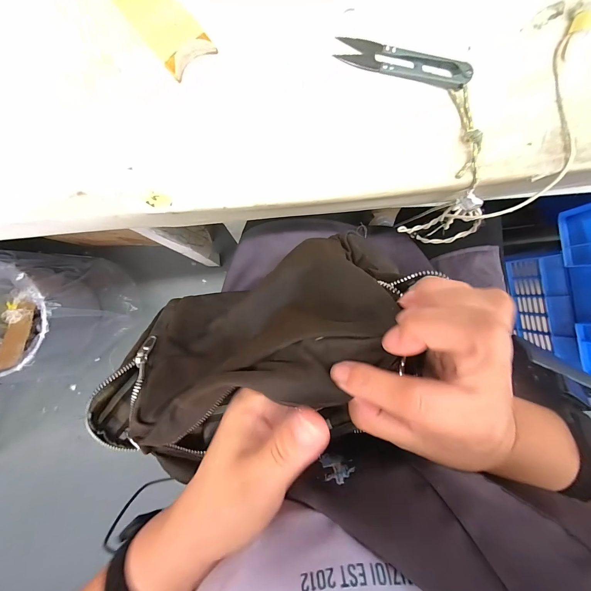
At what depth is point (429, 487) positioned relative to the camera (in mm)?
154

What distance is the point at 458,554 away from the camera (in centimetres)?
12.7

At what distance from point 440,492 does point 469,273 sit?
0.28 m

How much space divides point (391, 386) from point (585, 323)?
0.73 m

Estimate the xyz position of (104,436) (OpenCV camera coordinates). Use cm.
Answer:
(-16.5, 12.2, 24.9)

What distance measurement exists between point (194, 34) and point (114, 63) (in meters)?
0.06

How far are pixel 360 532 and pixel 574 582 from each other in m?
0.08

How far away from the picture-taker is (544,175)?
0.24m

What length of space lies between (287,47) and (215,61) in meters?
0.05

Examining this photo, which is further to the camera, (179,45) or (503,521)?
(179,45)

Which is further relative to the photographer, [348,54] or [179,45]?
[348,54]

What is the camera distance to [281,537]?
15.2cm

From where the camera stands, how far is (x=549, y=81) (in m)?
0.23

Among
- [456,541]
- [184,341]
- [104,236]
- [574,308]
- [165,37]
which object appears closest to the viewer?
[456,541]

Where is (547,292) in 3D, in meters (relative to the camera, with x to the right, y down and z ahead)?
(0.597, -0.008, 0.685)

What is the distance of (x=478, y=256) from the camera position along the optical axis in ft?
1.19

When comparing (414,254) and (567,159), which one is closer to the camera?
(567,159)

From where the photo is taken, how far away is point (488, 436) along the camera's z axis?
0.434ft

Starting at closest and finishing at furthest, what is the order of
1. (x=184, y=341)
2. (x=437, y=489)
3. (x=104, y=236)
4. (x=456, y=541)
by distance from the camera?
(x=456, y=541)
(x=437, y=489)
(x=184, y=341)
(x=104, y=236)

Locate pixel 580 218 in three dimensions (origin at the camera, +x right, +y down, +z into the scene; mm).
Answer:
(572, -155, 582)

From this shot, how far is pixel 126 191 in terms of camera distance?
0.646 ft

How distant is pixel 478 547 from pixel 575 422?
0.406 feet

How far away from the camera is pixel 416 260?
0.39 m
